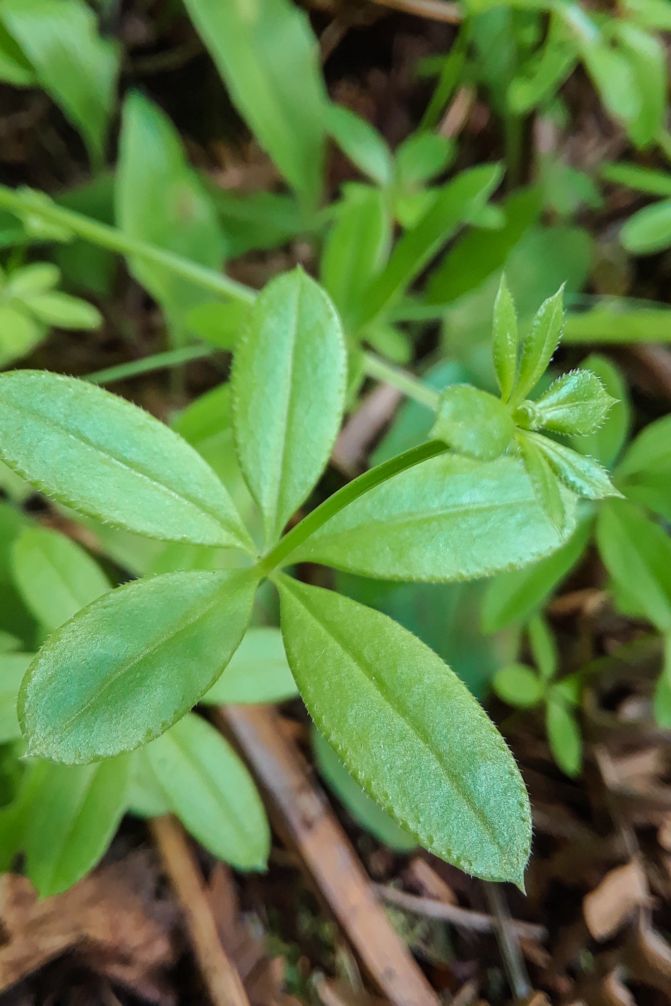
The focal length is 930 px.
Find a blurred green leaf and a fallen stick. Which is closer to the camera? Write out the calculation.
Blurred green leaf: at (163, 205), depth: about 16.8 cm
Fallen stick: at (456, 914), depth: about 14.5 cm
Comparison: 14.5 < 16.8
Closer to the camera: fallen stick
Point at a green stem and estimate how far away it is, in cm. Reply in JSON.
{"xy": [347, 499], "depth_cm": 8.0}
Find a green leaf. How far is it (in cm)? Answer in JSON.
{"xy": [407, 730], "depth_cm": 7.9}
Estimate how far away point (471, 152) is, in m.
0.195
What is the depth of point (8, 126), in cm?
17.7
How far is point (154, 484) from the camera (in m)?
0.085
